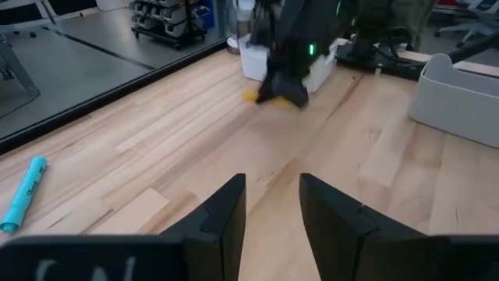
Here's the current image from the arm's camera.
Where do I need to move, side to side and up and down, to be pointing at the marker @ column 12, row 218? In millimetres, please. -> left by 292, down by 130
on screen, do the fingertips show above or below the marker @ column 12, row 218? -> above
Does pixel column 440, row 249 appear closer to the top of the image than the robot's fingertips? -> no
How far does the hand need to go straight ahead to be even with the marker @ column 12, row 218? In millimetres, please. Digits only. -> 149
